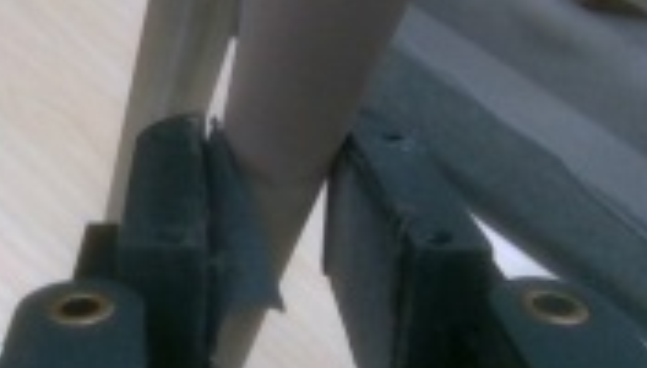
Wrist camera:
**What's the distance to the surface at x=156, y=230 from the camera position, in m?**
0.078

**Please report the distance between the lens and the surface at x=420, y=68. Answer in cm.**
195.4

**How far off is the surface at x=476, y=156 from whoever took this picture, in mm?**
1789

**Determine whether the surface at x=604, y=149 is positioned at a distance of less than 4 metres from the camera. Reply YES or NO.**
YES

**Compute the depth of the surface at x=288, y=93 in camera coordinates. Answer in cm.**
8.7

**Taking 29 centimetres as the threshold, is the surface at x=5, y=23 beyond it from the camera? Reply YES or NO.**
YES

